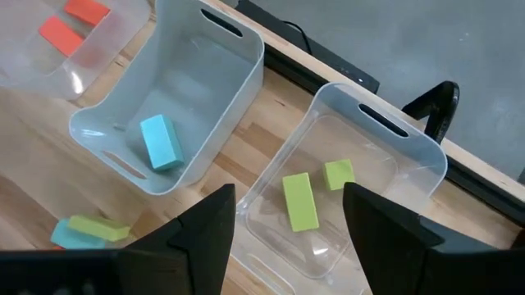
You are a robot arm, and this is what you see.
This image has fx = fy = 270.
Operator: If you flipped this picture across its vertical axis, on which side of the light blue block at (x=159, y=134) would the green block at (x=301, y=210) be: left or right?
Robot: left
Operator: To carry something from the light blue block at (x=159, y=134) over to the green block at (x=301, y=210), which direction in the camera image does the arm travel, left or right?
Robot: right
